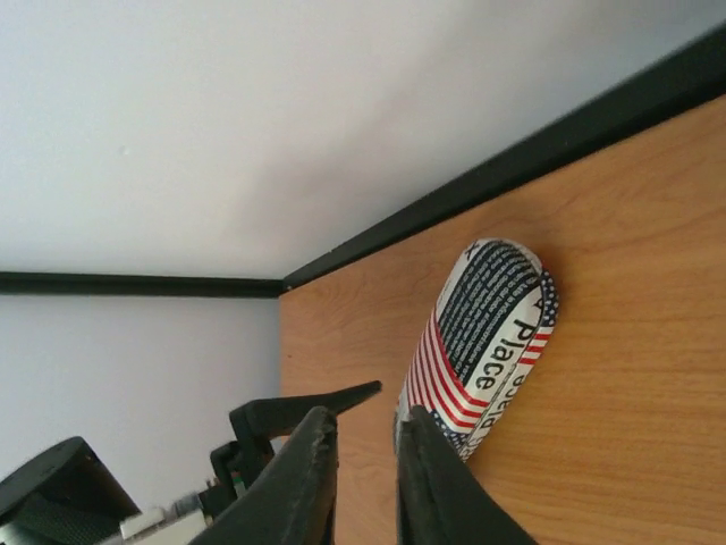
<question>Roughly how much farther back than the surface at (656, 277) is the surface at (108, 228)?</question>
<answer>0.23 m.</answer>
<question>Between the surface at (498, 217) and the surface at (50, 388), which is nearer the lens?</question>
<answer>The surface at (498, 217).</answer>
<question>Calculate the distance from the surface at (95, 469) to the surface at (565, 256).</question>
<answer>0.26 m.</answer>
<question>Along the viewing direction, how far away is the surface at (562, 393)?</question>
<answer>0.21 m.</answer>
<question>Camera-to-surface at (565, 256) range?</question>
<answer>0.21 m.</answer>
